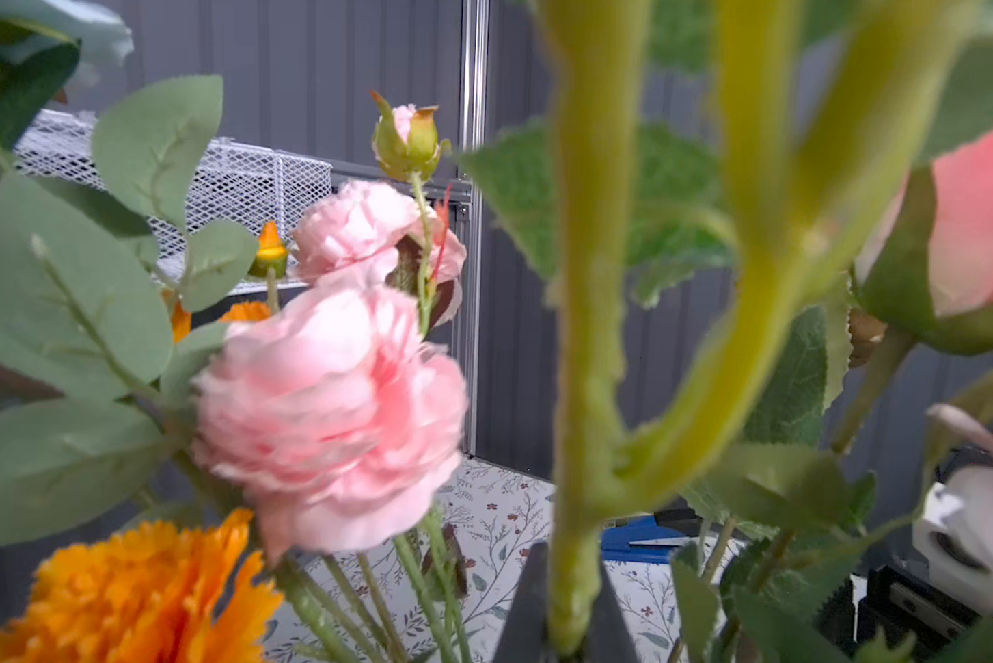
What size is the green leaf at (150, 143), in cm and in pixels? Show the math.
Real size ≈ 3.8 cm
Opposite edges: (129, 207), (173, 78)
Size in pixels = √((173 - 129)² + (207 - 78)²) = 136 px
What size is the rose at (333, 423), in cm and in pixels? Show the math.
Real size ≈ 6.3 cm
Opposite edges: (266, 320), (403, 530)
Size in pixels = √((403 - 266)² + (530 - 320)²) = 251 px
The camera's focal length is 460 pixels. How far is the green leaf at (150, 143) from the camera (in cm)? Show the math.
Distance = focal length × real size / size in pixels = 460 × 3.8 / 136 = 12.9 cm
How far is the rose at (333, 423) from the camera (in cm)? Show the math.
Distance = focal length × real size / size in pixels = 460 × 6.3 / 251 = 11.5 cm
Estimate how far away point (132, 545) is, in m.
0.102
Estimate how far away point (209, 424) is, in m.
0.107
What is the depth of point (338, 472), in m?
0.115
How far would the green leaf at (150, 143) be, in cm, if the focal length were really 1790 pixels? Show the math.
Distance = focal length × real size / size in pixels = 1790 × 3.8 / 136 = 50.0 cm
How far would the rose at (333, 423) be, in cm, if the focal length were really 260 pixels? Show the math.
Distance = focal length × real size / size in pixels = 260 × 6.3 / 251 = 6.5 cm
